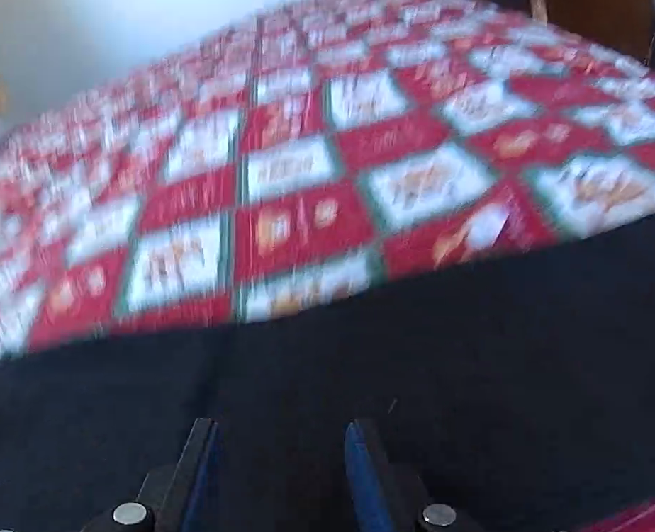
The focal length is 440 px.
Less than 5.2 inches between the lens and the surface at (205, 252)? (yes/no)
no

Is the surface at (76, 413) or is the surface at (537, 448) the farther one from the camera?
the surface at (76, 413)

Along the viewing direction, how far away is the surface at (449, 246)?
about 9.5 inches

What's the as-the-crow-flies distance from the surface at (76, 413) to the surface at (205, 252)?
about 5.7 inches

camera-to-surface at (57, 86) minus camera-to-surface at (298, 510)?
about 68.4 inches

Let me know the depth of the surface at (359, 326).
about 8.2 inches

